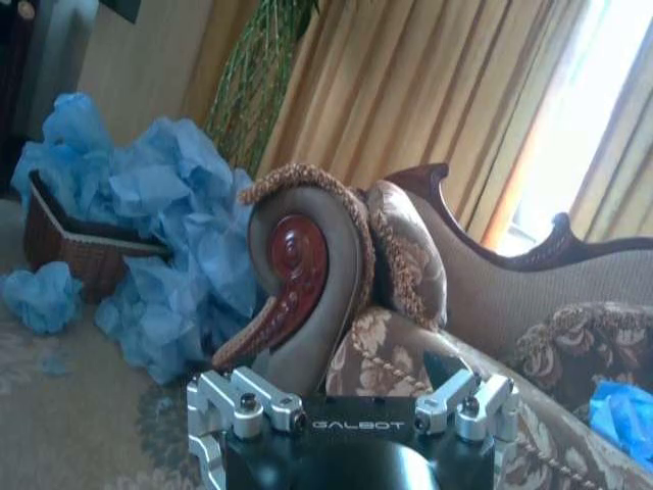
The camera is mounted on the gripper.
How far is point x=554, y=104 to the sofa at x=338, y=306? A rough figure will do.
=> about 191 centimeters
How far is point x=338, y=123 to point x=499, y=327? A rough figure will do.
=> about 131 centimeters
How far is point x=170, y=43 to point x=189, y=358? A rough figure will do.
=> about 162 centimeters
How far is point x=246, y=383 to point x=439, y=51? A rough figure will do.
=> about 227 centimeters
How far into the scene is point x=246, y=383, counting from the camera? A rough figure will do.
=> about 15 centimeters
